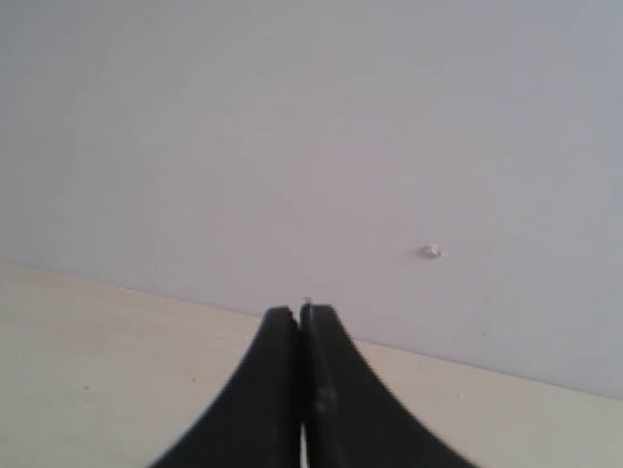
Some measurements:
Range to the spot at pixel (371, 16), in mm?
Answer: about 571 mm
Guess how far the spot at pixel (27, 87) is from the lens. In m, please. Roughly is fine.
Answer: about 0.64 m
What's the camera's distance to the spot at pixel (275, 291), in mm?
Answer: about 716 mm
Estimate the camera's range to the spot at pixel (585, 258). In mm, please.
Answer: about 656 mm
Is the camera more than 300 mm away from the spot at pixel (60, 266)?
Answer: yep
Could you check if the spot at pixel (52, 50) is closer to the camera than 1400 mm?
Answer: yep
